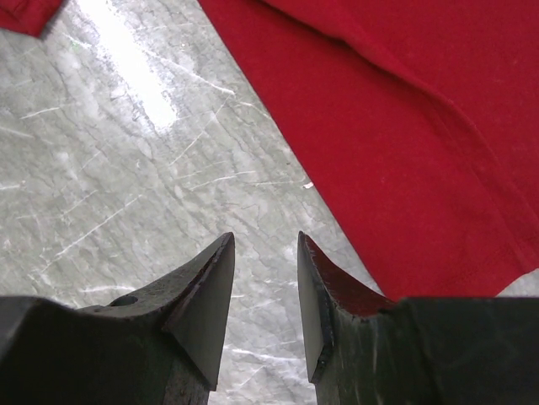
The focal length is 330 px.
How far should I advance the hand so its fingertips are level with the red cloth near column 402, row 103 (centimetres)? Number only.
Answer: 11.1
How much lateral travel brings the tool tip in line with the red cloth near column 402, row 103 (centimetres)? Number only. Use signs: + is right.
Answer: 8.9
